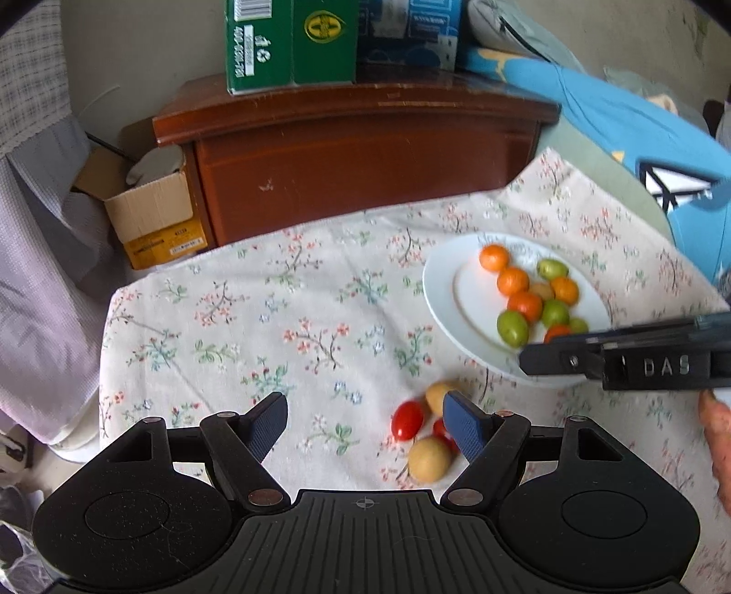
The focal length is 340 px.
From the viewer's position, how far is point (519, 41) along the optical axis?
0.35 metres

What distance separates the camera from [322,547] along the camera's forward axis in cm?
4.6

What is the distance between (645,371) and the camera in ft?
0.33

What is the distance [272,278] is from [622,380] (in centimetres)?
29.3

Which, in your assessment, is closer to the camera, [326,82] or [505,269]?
[326,82]

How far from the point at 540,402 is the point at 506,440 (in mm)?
190

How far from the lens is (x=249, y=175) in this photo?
297 mm

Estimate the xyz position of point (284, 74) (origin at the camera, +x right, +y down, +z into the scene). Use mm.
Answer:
(-70, -206, 232)

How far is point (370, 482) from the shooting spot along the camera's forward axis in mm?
201

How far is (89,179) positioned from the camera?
1.121ft

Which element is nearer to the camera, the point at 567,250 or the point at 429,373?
the point at 429,373

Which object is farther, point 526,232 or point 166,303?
point 526,232

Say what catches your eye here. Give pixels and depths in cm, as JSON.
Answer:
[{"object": "floral tablecloth", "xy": [256, 320], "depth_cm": 28.9}, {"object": "red cherry tomato", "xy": [407, 420], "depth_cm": 21.6}, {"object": "open cardboard box", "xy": [151, 205], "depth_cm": 37.1}, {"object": "wooden cabinet", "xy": [357, 151], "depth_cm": 32.4}, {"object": "green carton", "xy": [273, 41], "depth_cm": 20.6}, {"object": "white plate", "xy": [441, 292], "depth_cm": 30.2}]

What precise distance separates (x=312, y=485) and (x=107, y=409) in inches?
7.16

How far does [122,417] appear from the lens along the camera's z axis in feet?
0.69

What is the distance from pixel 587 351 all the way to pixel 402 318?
0.575 feet

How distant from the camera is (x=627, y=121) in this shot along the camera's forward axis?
0.885 ft

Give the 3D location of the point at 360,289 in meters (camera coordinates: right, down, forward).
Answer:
(-0.006, -0.025, 0.318)
